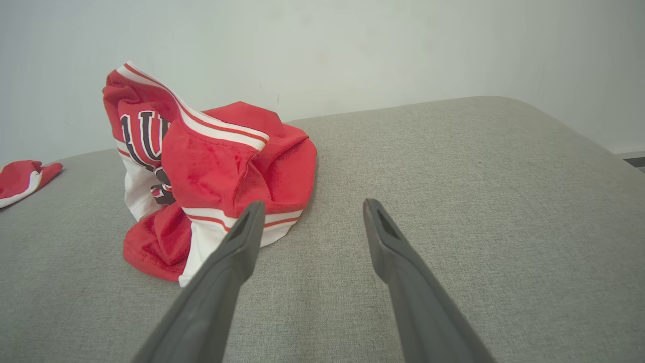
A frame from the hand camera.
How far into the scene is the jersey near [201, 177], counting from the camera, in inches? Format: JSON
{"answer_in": 8.0}

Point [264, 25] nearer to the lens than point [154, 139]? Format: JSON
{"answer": false}

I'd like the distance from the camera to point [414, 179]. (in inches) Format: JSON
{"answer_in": 10.5}

